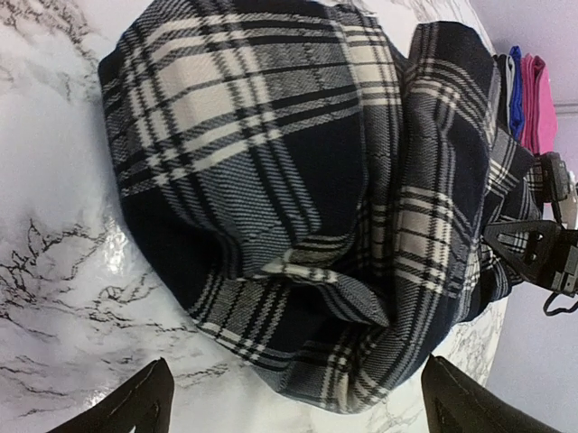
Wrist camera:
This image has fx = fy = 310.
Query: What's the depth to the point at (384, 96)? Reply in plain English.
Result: The point at (384, 96) has a depth from the camera of 0.116 m.
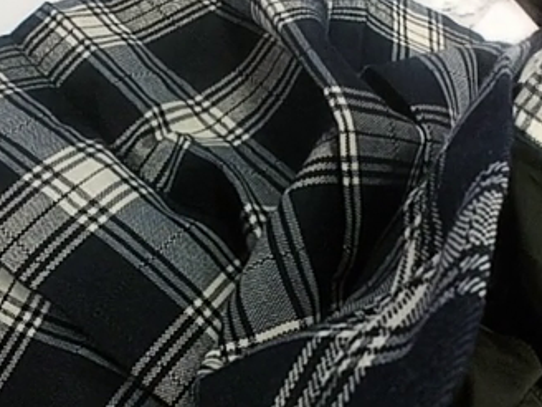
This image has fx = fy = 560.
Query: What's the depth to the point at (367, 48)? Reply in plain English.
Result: The point at (367, 48) has a depth from the camera of 0.321 m.
